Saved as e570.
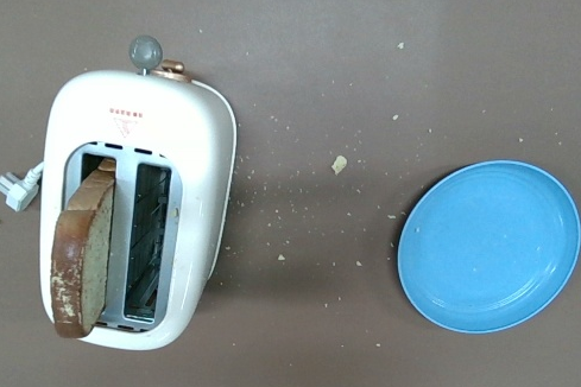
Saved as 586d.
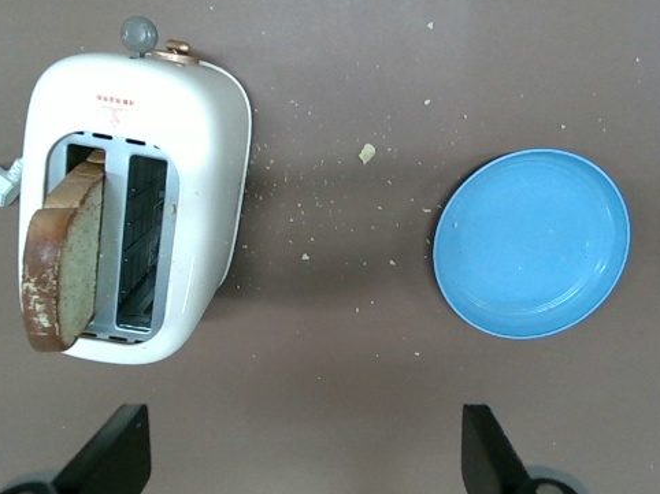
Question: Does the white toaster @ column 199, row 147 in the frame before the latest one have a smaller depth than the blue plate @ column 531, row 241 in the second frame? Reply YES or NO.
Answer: YES

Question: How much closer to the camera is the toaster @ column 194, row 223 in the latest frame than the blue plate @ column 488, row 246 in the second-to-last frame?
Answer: 6.0 inches

